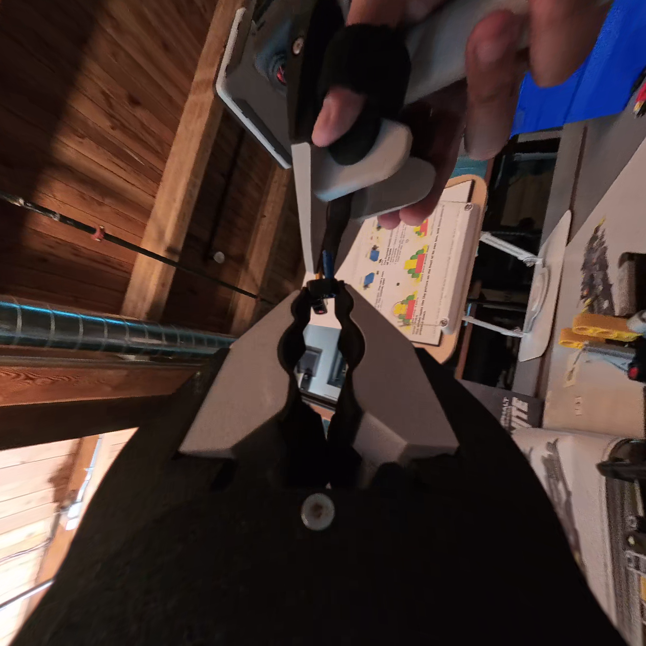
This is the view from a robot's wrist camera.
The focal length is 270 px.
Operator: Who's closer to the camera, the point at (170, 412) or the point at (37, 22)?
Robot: the point at (170, 412)
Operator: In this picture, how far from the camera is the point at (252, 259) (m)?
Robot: 3.54 m
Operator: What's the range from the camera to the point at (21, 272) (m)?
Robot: 1.80 m
